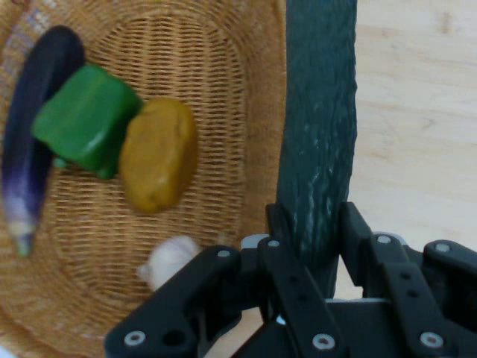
[request] Wider than 0.026 meters? I mean the green pepper.
[reply] Yes.
[request] Which sits in front relative to the camera, the basket or the green pepper?
[reply] green pepper
[request] Judging by the image, how wide do you think the yellow-brown vegetable is (m)? Leave out the unit.
[reply] 0.059
[request] Determine the length of the yellow-brown vegetable. In m, please. Leave out the unit.
[reply] 0.087
[request] In this picture, how far from the camera is the purple eggplant (m)? Leave out the unit.
[reply] 0.379
[request] the depth at the yellow-brown vegetable (m)? Leave out the unit.
[reply] 0.329
